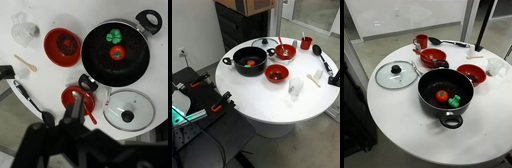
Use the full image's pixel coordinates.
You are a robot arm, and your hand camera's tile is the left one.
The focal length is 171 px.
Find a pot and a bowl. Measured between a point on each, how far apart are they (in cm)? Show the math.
Pot: pixel (116, 74), depth ≈ 70.6 cm
Bowl: pixel (51, 50), depth ≈ 72.5 cm
Difference in the image plane ≈ 29.3 cm
Depth difference = 72.5 − 70.6 = 1.9 cm
Straight-line distance = √(difference in the image plane² + depth difference²) = √(29.3² + 1.9²) = 29.4 cm
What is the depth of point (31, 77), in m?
0.881
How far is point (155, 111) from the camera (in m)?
0.754
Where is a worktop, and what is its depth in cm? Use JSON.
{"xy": [167, 76], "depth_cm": 67.0}
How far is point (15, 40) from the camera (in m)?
0.778
